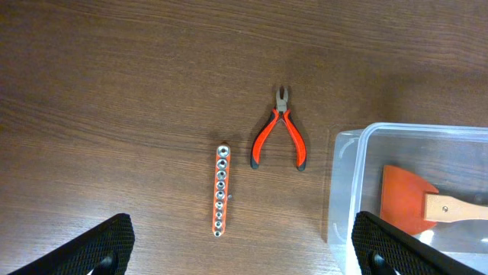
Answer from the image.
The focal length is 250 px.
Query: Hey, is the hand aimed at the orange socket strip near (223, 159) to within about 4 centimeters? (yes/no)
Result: no
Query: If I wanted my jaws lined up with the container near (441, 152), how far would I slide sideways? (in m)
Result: 0.271 meters to the right
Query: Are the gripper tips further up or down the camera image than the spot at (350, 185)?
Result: down
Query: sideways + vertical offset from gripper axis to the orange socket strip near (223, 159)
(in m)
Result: 0.027 meters to the left / 0.091 meters down
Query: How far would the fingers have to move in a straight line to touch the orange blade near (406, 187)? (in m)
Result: 0.320 meters
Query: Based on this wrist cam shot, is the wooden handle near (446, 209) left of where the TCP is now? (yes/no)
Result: no
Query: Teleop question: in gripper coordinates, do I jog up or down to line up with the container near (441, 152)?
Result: down
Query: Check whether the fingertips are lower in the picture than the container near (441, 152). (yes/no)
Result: yes
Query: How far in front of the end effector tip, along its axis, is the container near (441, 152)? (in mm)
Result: 225 millimeters
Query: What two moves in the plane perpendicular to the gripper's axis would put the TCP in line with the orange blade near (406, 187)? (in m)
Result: 0.216 meters to the right / 0.132 meters down
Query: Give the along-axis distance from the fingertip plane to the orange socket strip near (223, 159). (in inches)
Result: 7.9 inches
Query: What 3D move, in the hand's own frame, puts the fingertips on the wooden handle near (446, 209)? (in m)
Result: 0.266 meters to the right / 0.154 meters down / 0.178 meters forward
